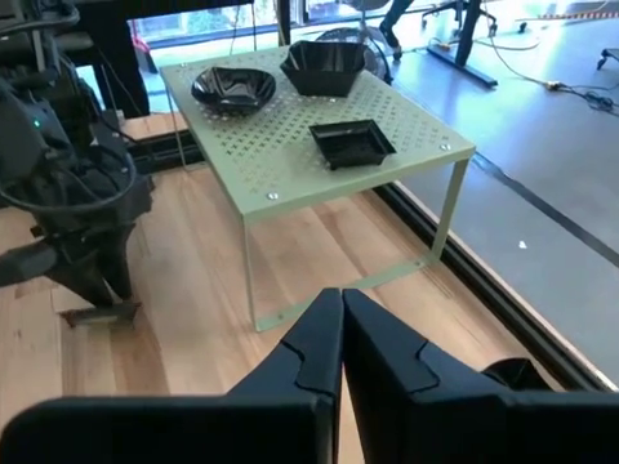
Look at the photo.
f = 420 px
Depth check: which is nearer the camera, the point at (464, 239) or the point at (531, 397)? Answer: The point at (531, 397).
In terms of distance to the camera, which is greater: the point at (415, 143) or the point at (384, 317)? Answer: The point at (415, 143).
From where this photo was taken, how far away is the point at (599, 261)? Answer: Around 170.9 cm.
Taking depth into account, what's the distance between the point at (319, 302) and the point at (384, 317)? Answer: Around 1.6 cm.
